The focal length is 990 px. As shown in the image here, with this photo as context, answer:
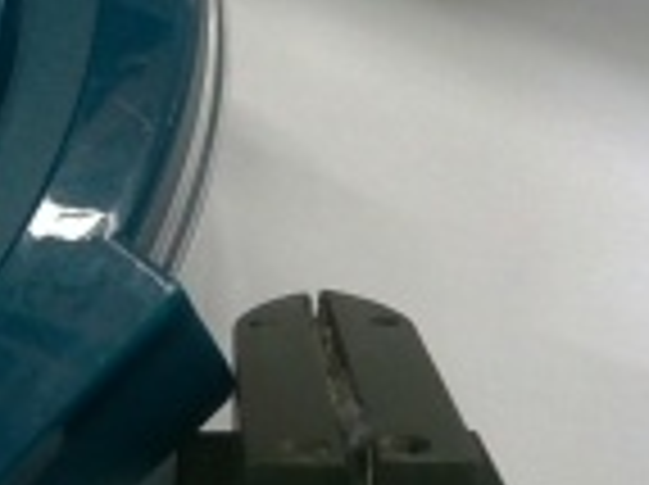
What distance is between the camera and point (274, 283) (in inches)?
6.36

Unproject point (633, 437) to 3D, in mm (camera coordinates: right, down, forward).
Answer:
(44, 28, 144)

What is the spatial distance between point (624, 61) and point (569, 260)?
40 mm

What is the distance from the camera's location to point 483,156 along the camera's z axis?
170 millimetres

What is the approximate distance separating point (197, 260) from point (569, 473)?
2.66 inches

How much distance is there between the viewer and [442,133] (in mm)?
173

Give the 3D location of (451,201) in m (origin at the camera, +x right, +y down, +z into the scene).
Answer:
(0.020, -0.006, 0.166)

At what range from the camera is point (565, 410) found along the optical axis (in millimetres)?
147

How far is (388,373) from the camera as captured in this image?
0.094 m

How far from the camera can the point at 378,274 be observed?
6.33 inches

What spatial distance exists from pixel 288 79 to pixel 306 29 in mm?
12

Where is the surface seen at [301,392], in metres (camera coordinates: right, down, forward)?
(-0.002, 0.014, 0.091)

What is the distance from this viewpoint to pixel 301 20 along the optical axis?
0.619 ft

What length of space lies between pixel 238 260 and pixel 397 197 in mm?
28

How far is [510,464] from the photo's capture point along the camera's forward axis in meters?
0.144

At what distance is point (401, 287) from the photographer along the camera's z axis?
6.27 inches
